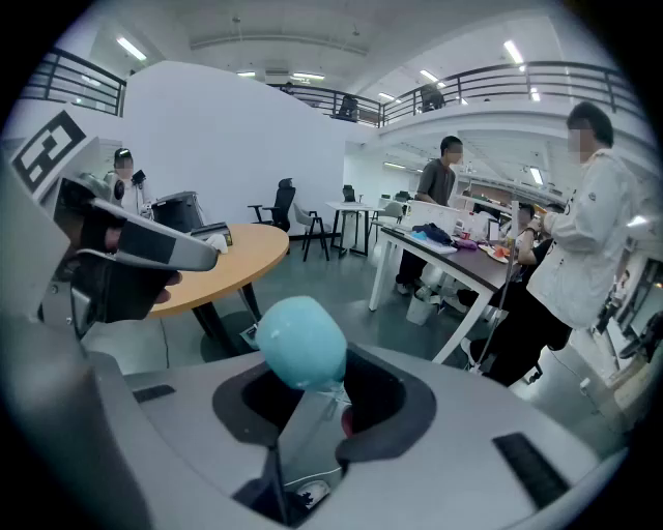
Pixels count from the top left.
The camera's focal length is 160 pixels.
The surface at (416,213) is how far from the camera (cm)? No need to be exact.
96 cm
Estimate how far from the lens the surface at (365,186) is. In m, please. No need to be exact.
4.89 m
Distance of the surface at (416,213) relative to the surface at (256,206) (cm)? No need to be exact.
207 cm
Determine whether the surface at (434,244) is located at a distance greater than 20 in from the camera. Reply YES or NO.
YES
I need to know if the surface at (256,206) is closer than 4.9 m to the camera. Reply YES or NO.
YES
